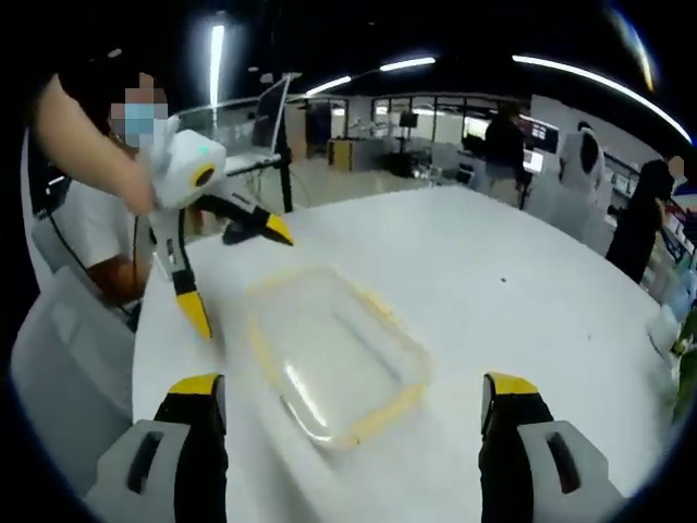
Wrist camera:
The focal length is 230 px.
Is it more than 88 cm from the camera to the point at x=235, y=162?
(1) No (2) Yes
1
What distance is the point at x=329, y=222 from the camera at?
(1) 11.6 cm (2) 118.3 cm (3) 25.2 cm (4) 54.5 cm
4
which is deeper the point at x=405, y=337 or the point at x=341, y=243
(1) the point at x=405, y=337 (2) the point at x=341, y=243
2
Calculate the distance from the point at x=341, y=243 to the point at x=406, y=342.
(1) 25.6 cm (2) 14.7 cm
1
Estimate how far from the lens the point at x=361, y=255 is.
(1) 24.8 cm (2) 41.9 cm
2
Please determine how far apart the point at x=405, y=337 and the point at x=361, y=255 are.
(1) 19.4 cm (2) 78.0 cm (3) 38.9 cm
1
